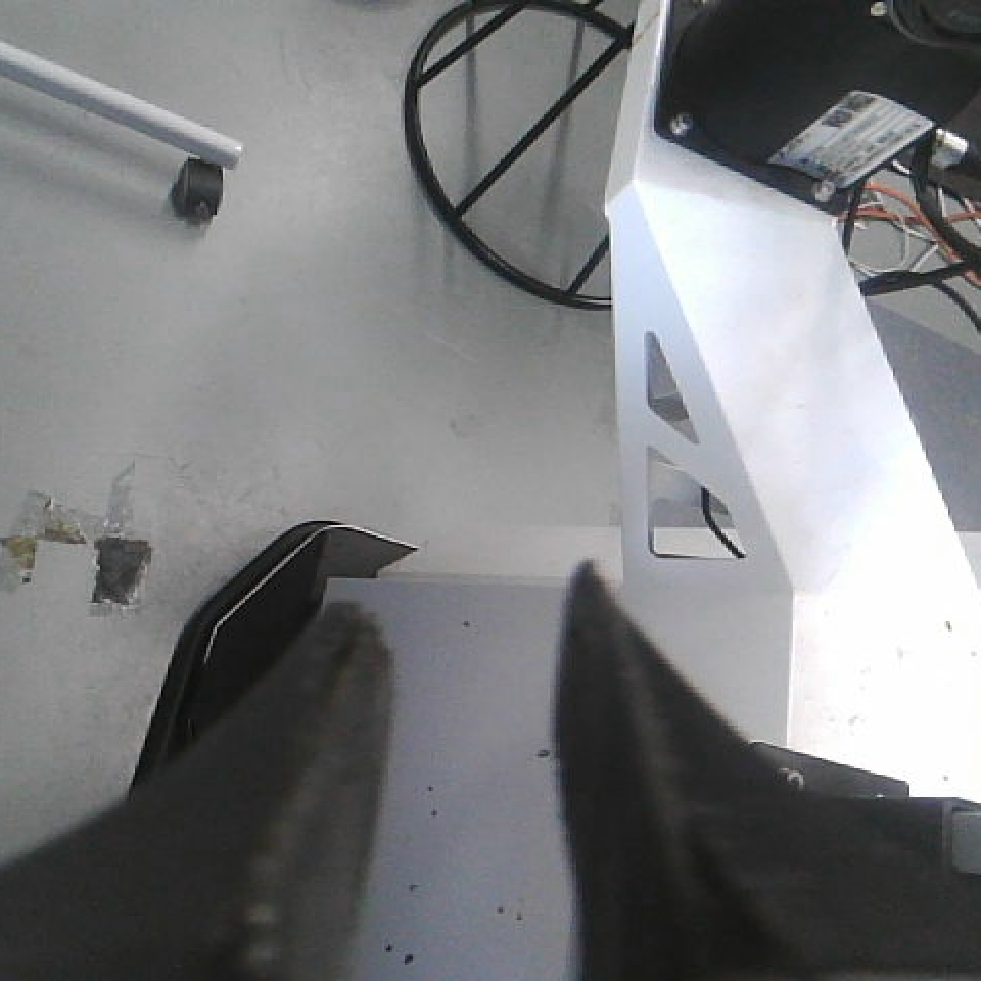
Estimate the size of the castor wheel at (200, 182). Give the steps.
True size ≈ 6.3 cm
Edges: (189, 217), (207, 162)
Apparent size = √((207 - 189)² + (217 - 162)²) = 58 px
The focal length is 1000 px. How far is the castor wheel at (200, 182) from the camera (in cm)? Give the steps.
Depth = focal length × true size / apparent size = 1000 × 6.3 / 58 = 108.6 cm
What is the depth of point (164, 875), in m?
0.070
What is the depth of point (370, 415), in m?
1.158
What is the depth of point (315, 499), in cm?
109.9
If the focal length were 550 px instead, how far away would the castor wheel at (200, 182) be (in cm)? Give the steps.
Depth = focal length × true size / apparent size = 550 × 6.3 / 58 = 59.7 cm
